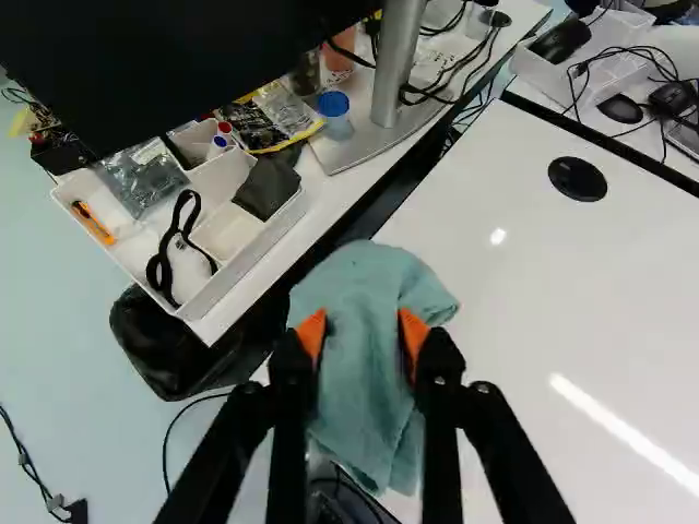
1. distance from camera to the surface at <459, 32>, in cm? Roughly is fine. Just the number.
62
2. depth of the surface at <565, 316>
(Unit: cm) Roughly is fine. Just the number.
30
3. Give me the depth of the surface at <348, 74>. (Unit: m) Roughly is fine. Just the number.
0.53
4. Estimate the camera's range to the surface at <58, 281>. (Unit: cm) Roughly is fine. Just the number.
108
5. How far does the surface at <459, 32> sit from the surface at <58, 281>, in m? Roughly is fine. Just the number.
1.71
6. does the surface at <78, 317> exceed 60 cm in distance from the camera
yes
